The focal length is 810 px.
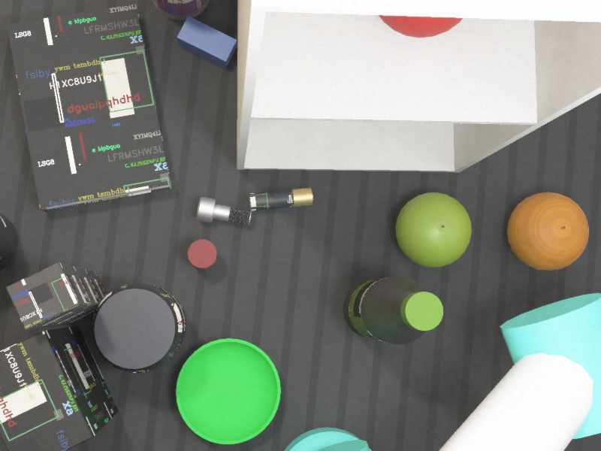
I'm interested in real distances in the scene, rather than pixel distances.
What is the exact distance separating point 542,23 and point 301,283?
36.3cm

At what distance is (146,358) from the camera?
72.8 cm

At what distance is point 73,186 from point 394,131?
1.111ft

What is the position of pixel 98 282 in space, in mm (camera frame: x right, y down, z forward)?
(-203, 57, 811)

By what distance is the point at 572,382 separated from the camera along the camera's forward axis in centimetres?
58.6

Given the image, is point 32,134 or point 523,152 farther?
point 523,152

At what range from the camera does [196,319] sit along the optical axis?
2.749 feet

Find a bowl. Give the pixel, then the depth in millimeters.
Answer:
(228,391), 830 millimeters

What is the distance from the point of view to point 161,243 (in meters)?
0.842

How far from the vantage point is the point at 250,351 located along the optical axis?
2.705 ft

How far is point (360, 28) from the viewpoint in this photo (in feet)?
2.080

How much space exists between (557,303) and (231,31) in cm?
44.4

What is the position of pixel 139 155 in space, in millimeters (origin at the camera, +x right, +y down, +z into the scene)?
(-163, -71, 819)

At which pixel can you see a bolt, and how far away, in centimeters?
[220,212], 83.1 centimeters

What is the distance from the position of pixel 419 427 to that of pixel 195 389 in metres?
0.237

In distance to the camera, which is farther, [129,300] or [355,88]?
[129,300]

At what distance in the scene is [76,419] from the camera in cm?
66.0

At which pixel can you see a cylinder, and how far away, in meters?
(202, 254), 0.807 meters

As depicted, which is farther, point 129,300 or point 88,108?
point 88,108

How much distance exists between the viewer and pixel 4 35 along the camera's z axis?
0.848 m

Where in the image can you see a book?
[89,107]
